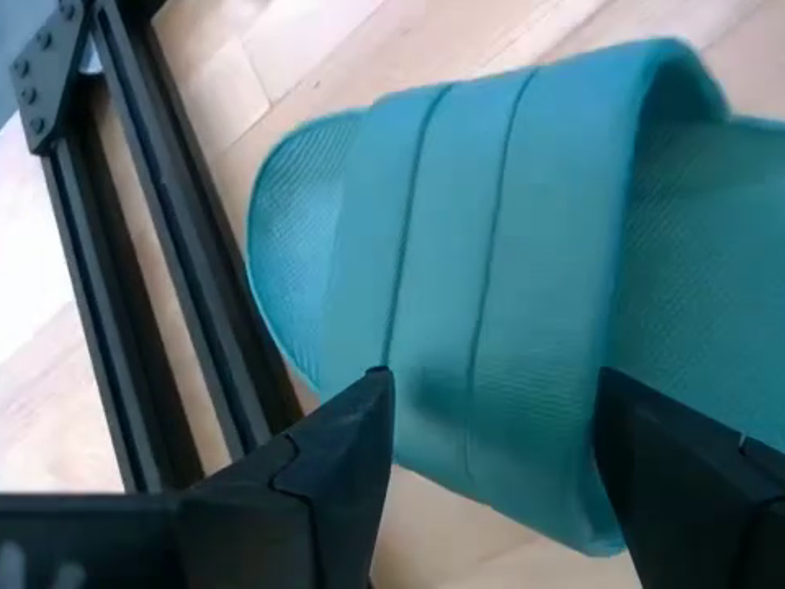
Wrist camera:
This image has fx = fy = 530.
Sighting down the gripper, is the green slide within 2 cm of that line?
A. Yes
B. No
B. No
